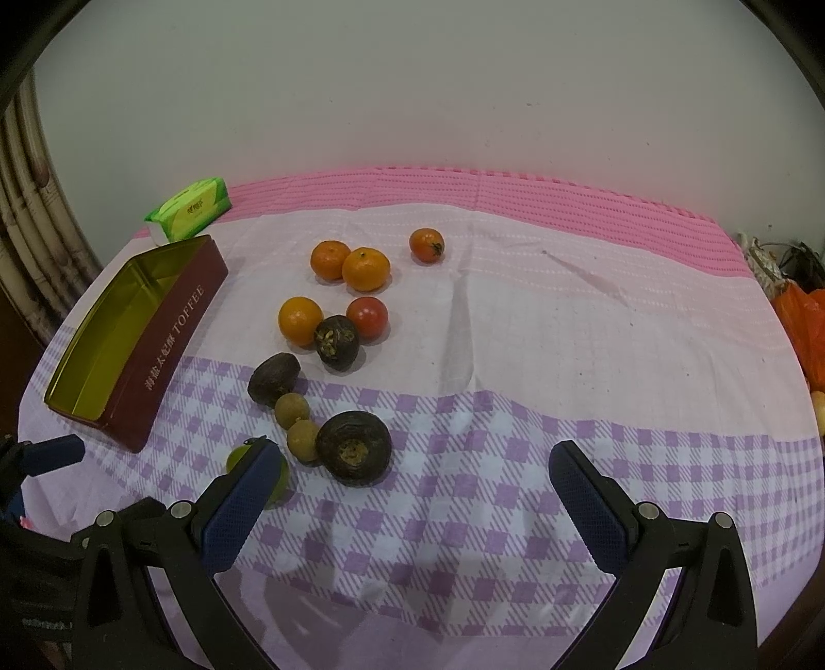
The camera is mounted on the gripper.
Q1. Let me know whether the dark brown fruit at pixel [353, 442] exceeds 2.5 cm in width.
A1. yes

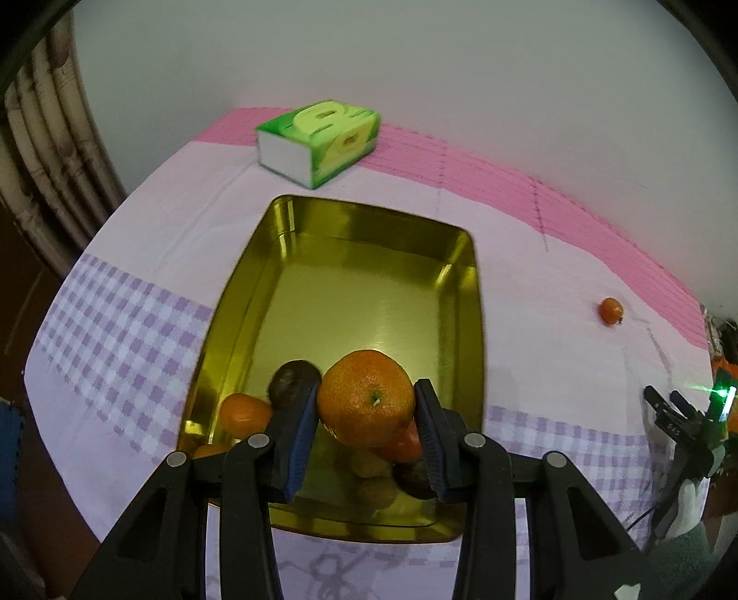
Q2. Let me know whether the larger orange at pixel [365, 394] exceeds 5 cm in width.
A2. no

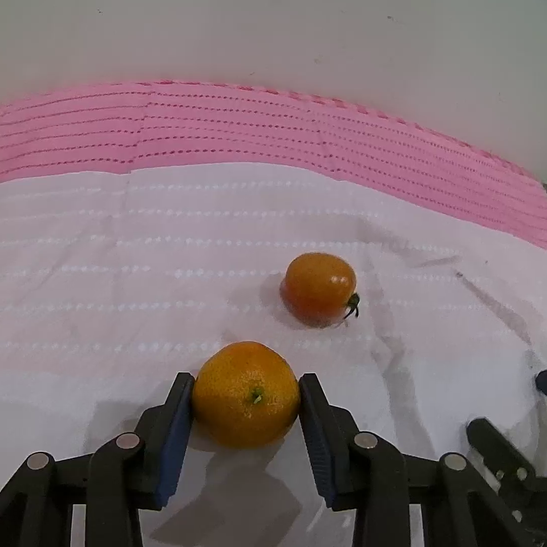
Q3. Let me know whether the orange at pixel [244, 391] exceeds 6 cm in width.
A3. no

